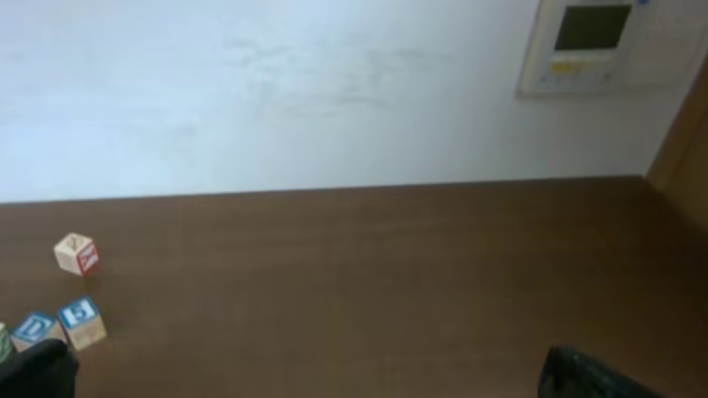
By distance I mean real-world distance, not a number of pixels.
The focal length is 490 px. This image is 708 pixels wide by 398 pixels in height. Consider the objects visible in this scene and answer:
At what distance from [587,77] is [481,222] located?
0.231 metres

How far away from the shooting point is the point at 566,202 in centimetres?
71.2

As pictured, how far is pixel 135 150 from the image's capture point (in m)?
0.606

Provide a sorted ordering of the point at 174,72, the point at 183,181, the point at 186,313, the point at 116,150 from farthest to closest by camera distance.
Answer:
the point at 183,181 → the point at 116,150 → the point at 174,72 → the point at 186,313

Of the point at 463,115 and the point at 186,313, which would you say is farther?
the point at 463,115

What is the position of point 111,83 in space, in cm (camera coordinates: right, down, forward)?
(-28.9, -13.8, 54.8)

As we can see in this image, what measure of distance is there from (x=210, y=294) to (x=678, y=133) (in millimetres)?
683

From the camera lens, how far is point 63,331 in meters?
0.435

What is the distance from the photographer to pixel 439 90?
0.637m

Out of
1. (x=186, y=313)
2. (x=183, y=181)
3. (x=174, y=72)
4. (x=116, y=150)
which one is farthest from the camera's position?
(x=183, y=181)

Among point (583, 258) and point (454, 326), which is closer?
point (454, 326)

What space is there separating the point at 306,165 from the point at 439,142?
187 millimetres

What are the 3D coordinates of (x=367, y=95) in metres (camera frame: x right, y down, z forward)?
(0.016, -0.133, 0.622)

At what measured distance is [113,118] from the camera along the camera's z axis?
0.574 m

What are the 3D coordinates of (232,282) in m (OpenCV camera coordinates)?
(-0.136, 0.093, 0.533)

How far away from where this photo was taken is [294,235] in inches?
23.83

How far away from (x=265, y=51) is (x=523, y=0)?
1.015 feet

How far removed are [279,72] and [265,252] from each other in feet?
0.716

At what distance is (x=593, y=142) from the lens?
2.414ft

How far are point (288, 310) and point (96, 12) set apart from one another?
38.5 centimetres

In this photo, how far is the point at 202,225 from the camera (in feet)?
1.992

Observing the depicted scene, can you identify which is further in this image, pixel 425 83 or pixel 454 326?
pixel 425 83

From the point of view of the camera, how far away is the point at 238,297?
20.29 inches
